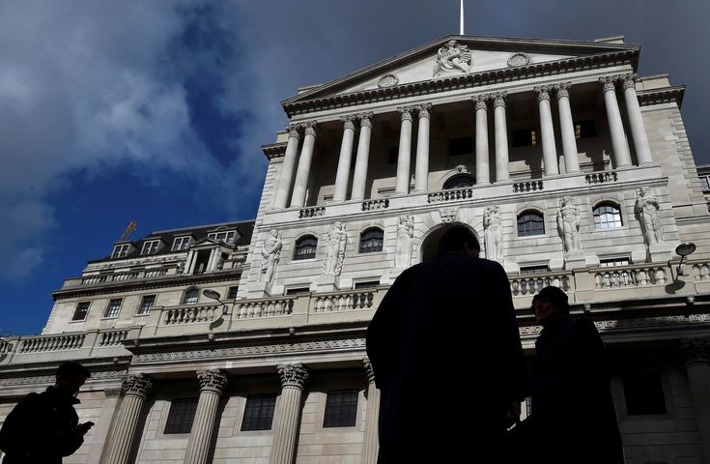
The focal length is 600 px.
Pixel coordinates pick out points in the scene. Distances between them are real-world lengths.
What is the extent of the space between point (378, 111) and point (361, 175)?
5081 mm

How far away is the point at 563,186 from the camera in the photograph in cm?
3040

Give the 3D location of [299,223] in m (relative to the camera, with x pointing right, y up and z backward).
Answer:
(-3.10, 0.47, -34.07)

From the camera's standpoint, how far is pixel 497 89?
35857 mm

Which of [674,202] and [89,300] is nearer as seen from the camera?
[674,202]

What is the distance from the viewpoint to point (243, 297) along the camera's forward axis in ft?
103

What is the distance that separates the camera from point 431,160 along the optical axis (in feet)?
123

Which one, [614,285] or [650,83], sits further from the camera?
[650,83]

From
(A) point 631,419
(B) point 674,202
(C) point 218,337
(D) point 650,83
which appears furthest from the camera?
(D) point 650,83

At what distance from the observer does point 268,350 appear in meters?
25.2

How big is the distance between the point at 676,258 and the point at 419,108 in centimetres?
1796

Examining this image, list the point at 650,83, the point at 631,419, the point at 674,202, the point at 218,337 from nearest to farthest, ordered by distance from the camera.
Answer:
1. the point at 631,419
2. the point at 218,337
3. the point at 674,202
4. the point at 650,83

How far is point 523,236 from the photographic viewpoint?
29.5m

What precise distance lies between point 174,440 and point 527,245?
59.3 ft

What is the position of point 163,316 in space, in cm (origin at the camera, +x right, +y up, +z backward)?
(-891, -393, -2830)

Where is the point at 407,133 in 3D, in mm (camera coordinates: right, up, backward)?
(3124, 5876, -36080)

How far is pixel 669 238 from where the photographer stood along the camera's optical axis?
87.5ft

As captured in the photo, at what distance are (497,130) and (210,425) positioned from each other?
860 inches

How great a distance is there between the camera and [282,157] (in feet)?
137

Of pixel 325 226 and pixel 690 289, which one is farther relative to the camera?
pixel 325 226

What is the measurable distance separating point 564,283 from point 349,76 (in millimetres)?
21781

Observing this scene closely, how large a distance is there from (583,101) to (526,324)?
1910cm

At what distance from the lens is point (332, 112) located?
39.1 m
